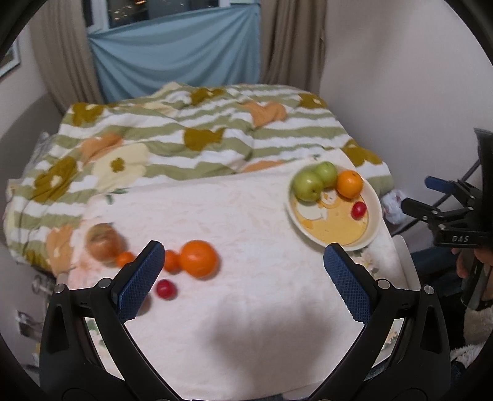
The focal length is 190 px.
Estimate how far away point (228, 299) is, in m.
0.244
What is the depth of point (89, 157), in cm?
67.4
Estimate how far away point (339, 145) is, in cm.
73.4
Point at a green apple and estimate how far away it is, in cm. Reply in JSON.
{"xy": [307, 183], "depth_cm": 31.9}
